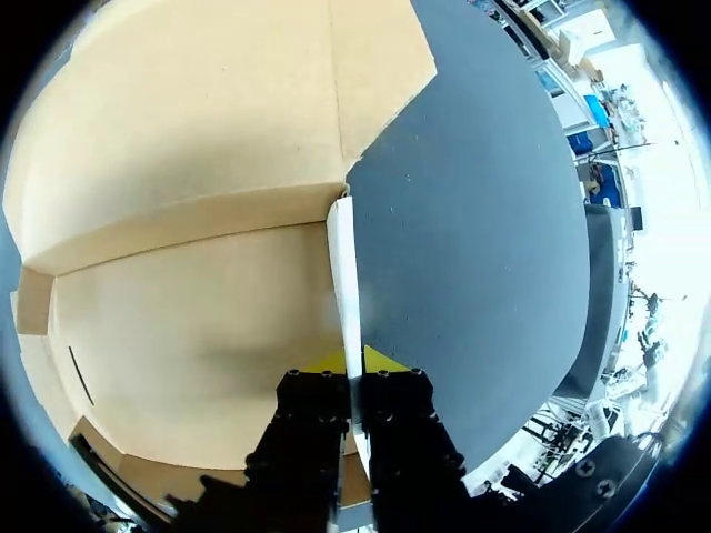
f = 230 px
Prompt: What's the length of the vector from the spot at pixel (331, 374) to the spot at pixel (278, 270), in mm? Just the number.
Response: 55

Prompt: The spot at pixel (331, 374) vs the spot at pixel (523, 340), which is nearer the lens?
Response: spot at pixel (331, 374)

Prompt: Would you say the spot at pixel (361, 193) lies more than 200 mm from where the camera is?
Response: No.

